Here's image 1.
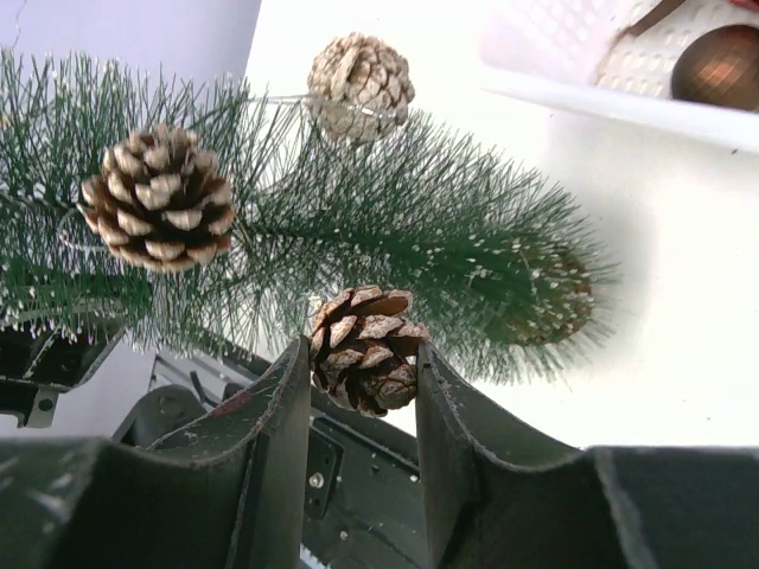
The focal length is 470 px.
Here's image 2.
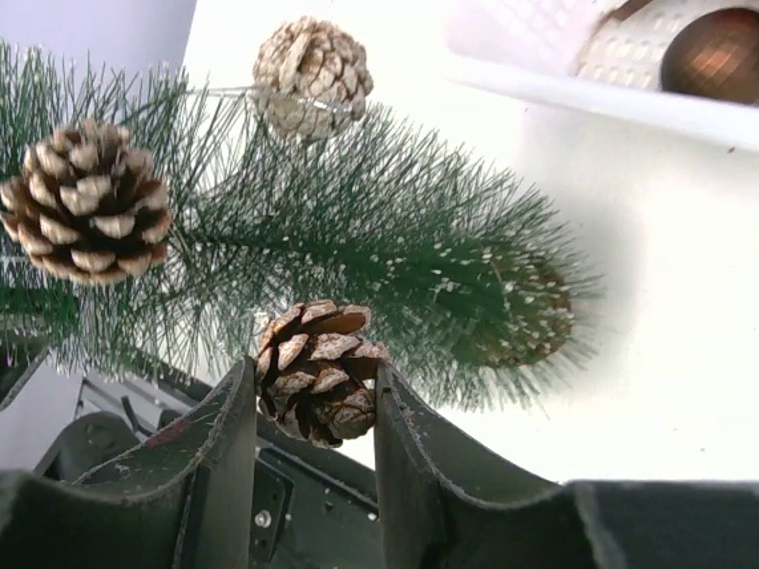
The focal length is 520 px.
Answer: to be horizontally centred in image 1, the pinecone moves right.
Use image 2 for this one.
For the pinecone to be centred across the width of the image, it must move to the right.
